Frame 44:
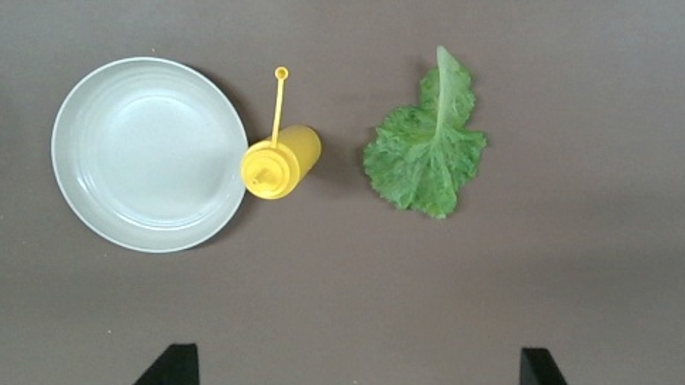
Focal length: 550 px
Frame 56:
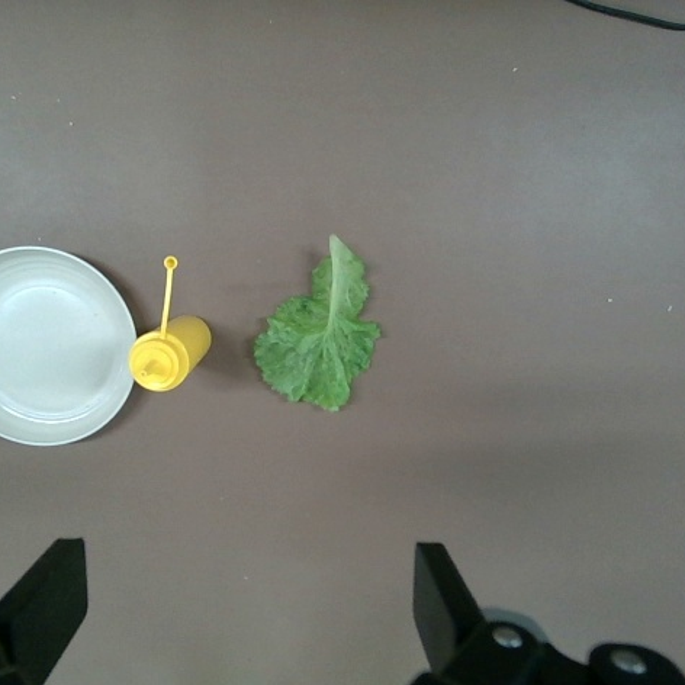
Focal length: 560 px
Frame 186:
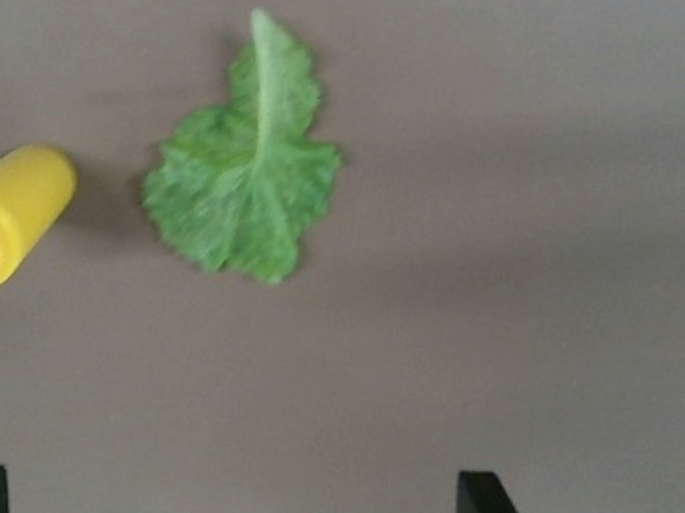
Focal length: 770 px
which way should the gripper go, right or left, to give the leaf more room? right
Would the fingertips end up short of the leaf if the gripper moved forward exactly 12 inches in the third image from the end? yes
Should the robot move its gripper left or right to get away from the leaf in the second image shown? left
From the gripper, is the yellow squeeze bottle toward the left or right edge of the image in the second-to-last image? left
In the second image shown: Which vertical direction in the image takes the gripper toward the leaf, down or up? up
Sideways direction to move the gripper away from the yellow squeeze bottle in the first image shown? right
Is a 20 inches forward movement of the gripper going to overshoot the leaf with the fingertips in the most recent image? yes
